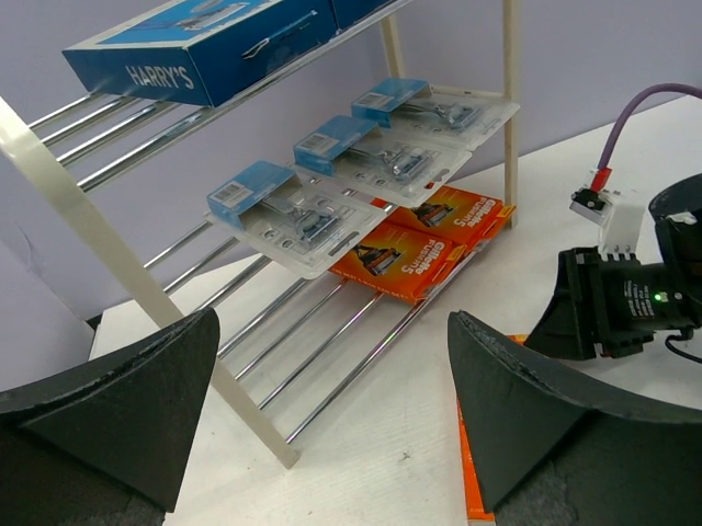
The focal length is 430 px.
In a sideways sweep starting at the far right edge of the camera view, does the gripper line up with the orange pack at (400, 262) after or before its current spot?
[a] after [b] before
b
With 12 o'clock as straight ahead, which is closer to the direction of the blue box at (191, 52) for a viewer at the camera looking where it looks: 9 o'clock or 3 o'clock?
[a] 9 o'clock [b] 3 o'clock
a
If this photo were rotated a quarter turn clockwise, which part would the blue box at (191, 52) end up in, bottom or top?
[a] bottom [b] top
b
